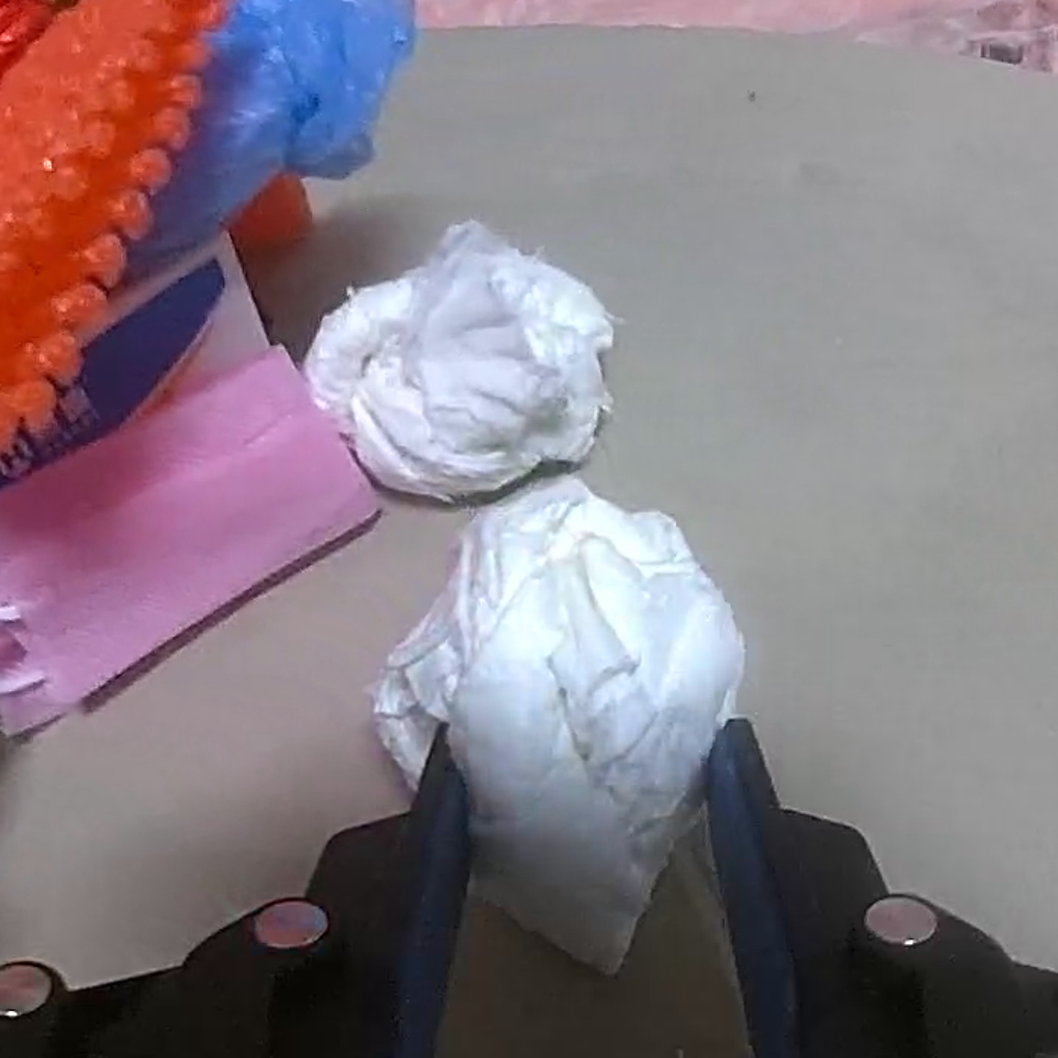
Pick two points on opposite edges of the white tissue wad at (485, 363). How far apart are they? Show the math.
Physical span: about 5.6 cm
Edges: (355, 449), (592, 293)
Span in pixels = sqrt((592 - 355)^2 + (449 - 293)^2) = 284 px
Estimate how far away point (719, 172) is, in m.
0.266
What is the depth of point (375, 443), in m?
0.179
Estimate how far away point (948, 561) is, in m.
0.159
